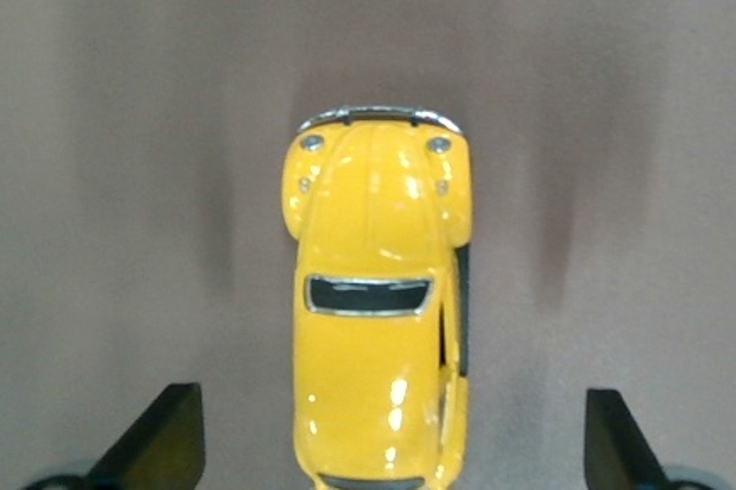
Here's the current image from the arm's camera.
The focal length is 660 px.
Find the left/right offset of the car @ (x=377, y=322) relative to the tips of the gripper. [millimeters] Left 4 mm.
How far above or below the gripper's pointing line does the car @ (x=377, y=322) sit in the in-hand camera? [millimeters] Up 26 mm.
